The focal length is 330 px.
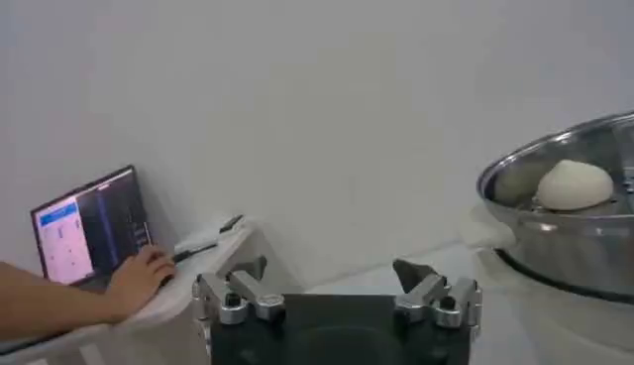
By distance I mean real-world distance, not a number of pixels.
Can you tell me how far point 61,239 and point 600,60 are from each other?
1236 mm

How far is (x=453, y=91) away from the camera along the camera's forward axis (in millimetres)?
652

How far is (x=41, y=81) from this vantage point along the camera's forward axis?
0.807m

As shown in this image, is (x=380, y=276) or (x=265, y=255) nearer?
(x=380, y=276)

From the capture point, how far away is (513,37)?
602mm

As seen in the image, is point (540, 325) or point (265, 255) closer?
point (540, 325)

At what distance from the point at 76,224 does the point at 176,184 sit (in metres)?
0.278

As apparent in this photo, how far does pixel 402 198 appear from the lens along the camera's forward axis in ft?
2.397

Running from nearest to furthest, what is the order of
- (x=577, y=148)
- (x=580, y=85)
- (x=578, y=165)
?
(x=578, y=165)
(x=577, y=148)
(x=580, y=85)

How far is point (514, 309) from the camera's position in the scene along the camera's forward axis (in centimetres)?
49.0

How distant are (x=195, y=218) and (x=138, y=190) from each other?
15.3 cm

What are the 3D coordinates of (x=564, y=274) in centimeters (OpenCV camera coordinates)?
(20.9, 7.6, 27.1)

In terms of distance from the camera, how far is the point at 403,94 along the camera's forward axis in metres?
0.670

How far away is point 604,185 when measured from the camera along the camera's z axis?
37.5 cm

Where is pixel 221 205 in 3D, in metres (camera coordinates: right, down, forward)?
(-0.232, 0.057, 0.812)

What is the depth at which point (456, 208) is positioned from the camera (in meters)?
0.714

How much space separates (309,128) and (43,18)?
68.0cm

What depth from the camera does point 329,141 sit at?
0.724 metres

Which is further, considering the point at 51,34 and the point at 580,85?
the point at 51,34

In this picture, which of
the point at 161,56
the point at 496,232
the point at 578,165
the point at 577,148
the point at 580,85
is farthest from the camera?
the point at 161,56

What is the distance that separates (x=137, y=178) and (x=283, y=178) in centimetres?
37.6

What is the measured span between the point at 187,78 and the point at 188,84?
13mm

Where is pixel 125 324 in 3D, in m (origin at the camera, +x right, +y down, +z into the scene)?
(-0.273, 0.204, 0.467)
